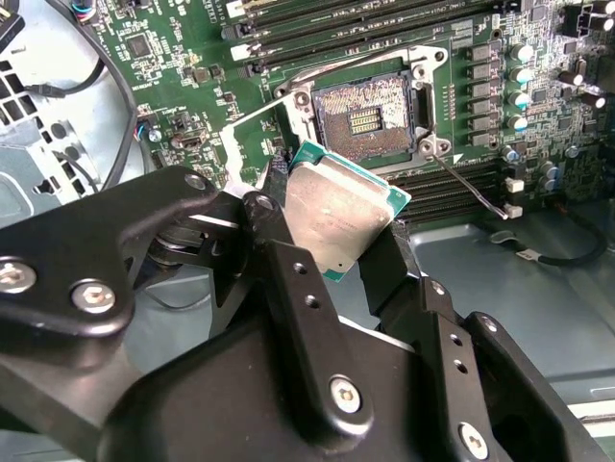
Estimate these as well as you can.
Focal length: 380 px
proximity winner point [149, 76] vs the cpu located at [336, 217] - the cpu located at [336, 217]
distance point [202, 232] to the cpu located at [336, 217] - 5.6 centimetres
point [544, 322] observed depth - 20.0 centimetres
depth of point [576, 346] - 18.4 centimetres
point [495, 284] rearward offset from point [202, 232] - 12.2 centimetres
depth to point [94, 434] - 5.5 centimetres
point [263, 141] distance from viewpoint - 24.8 centimetres
